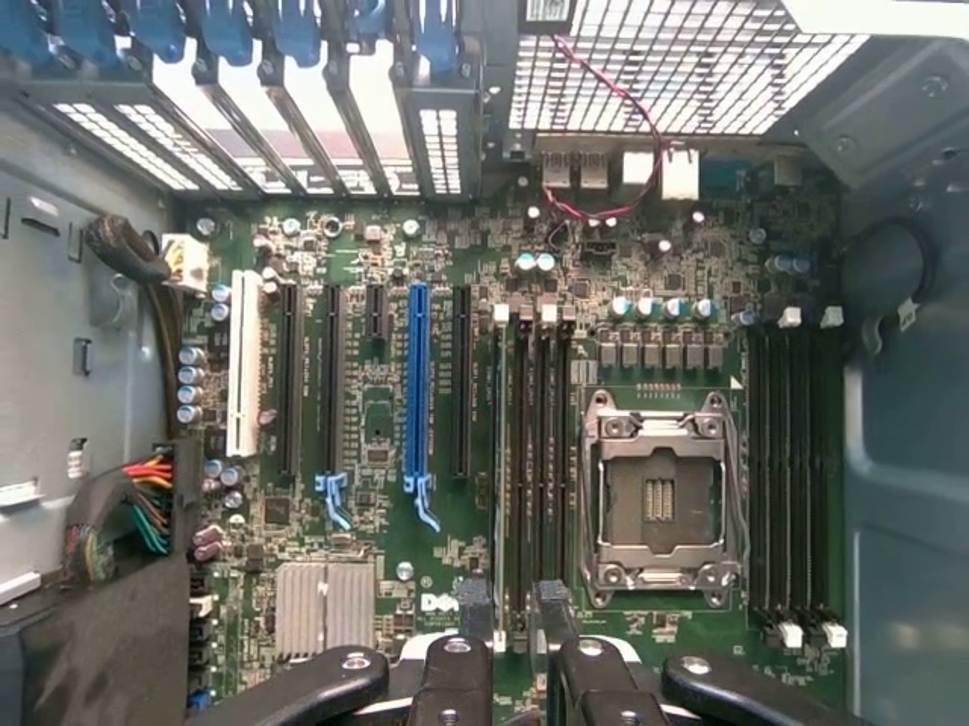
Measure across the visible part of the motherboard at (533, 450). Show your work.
True span ≈ 30.7 cm
Edges: (207, 457), (838, 445)
Span in the image = √((838 - 207)² + (457 - 445)²) = 631 px
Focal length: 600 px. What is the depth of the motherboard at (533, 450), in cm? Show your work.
Depth = focal length × true span / span in the image = 600 × 30.7 / 631 = 29.2 cm
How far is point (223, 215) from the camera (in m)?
0.29
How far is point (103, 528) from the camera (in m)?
0.24
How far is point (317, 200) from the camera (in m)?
0.29
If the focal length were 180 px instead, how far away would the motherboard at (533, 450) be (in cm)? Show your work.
Depth = focal length × true span / span in the image = 180 × 30.7 / 631 = 8.8 cm
